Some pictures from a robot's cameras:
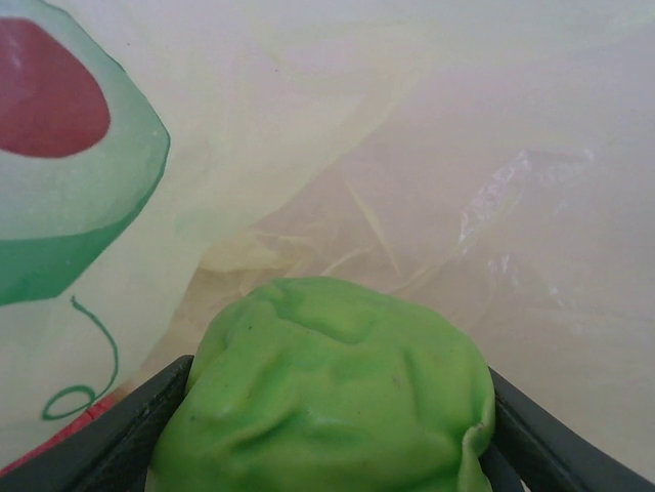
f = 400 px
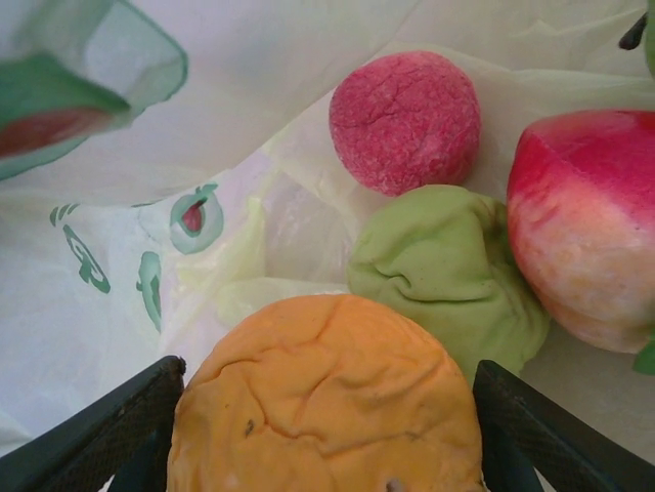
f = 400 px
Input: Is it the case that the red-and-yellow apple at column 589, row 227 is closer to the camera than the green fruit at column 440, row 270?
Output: Yes.
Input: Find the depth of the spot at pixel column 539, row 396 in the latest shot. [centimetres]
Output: The spot at pixel column 539, row 396 in the latest shot sits about 7 centimeters away.
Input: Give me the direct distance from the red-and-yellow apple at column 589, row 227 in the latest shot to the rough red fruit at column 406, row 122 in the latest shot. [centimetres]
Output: About 8 centimeters apart.
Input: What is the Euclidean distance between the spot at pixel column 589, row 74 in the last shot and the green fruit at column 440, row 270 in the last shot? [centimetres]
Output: approx 10 centimeters
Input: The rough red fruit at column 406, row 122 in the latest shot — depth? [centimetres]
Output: It's roughly 14 centimeters from the lens.
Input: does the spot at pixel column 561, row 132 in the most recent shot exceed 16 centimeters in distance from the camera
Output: No.
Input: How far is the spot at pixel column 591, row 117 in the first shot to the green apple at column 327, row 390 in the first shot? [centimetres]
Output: approx 22 centimeters
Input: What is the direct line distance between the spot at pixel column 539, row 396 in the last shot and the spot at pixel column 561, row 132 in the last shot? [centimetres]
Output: It comes to 6 centimeters.
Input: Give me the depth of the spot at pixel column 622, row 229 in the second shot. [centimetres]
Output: It's roughly 8 centimeters from the lens.
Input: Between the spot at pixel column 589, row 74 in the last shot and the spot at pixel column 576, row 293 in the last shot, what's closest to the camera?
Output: The spot at pixel column 576, row 293 in the last shot, I think.
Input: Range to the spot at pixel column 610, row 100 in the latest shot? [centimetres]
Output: Its depth is about 14 centimeters.
